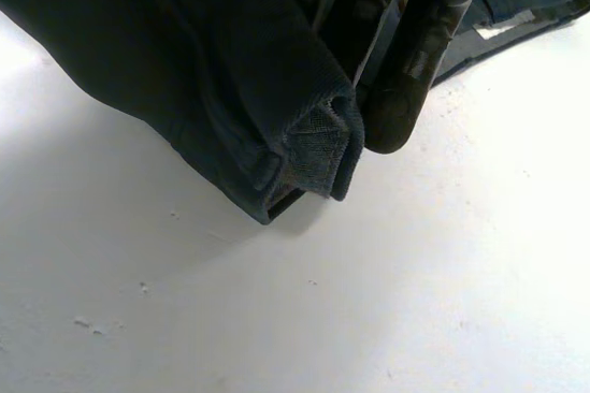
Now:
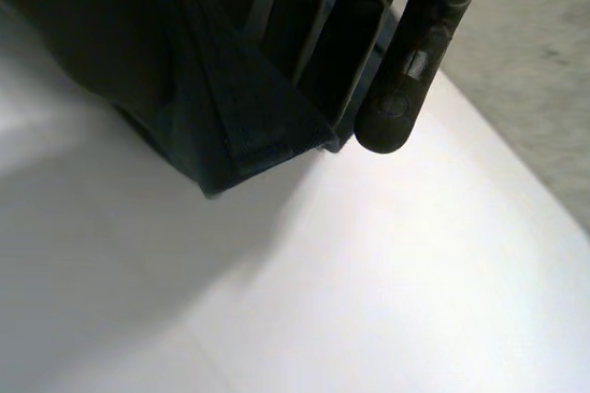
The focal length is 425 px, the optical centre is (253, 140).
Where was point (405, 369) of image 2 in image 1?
out of view
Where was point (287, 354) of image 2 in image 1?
out of view
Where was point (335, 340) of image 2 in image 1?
out of view
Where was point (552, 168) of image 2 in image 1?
out of view
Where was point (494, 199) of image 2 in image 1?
out of view
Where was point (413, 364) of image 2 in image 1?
out of view
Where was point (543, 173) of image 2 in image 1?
out of view
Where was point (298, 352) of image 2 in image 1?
out of view
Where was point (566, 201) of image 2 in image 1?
out of view
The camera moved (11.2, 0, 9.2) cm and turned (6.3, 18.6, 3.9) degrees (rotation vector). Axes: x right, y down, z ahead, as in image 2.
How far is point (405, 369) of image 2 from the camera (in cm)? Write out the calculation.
In image 1: out of view, so can't triangulate
Depth ≈ 20.1 cm
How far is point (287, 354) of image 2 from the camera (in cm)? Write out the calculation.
In image 1: out of view, so can't triangulate
Depth ≈ 16.3 cm
